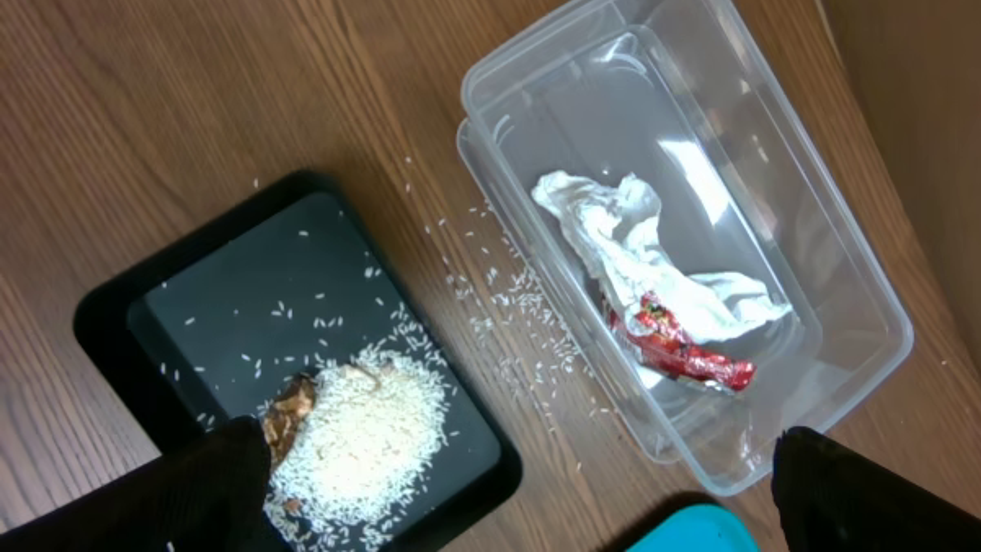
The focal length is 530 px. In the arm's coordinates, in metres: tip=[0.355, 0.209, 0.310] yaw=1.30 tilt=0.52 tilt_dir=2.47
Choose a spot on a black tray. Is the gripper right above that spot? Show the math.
Black tray: at (180, 316)
Going straight down, the gripper lands at: (433, 310)
Gap right in the image ≈ -0.176 m
Gap up in the image ≈ -0.002 m
Image right, in the arm's axes = (cos(yaw), sin(yaw)) = (cos(1.30), sin(1.30)) = (0.267, 0.964)
Image up, in the arm's axes = (-sin(yaw), cos(yaw)) = (-0.964, 0.267)
Move = gap right · image right + gap up · image up = -0.176 · (0.267, 0.964) + (-0.002) · (-0.964, 0.267) = (-0.045, -0.170) m
New position = tip + move = (0.355, 0.209) + (-0.045, -0.170) = (0.310, 0.039) m
Distance to move = √((-0.045)² + (-0.170)²) = 0.176 m
Lined up (within 0.02 m)? 0.176 ≥ 0.02, so no
